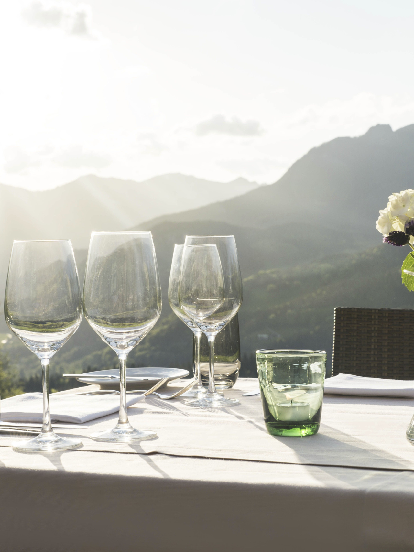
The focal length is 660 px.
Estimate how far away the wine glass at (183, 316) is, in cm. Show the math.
Edge pixels: (178, 243), (191, 396)
Real size across the line of sight: about 28.4 cm
Apparent size = sqrt((191 - 178)^2 + (396 - 243)^2) = 154 px
Depth = focal length * real size / apparent size = 660 * 28.4 / 154 = 121.7 cm
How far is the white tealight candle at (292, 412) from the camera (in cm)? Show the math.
Edge pixels: (275, 411), (309, 411)
Real size across the line of sight: about 4.8 cm
Apparent size = 309 - 275 = 34 px
Depth = focal length * real size / apparent size = 660 * 4.8 / 34 = 93.2 cm
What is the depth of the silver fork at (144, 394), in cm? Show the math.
Edge pixels: (87, 392), (183, 392)
Real size across the line of sight: about 19.4 cm
Apparent size = 183 - 87 = 96 px
Depth = focal length * real size / apparent size = 660 * 19.4 / 96 = 133.4 cm
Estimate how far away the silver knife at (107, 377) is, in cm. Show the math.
Edge pixels: (63, 376), (165, 377)
Real size across the line of sight: about 23.3 cm
Apparent size = sqrt((165 - 63)^2 + (377 - 376)^2) = 102 px
Depth = focal length * real size / apparent size = 660 * 23.3 / 102 = 150.8 cm
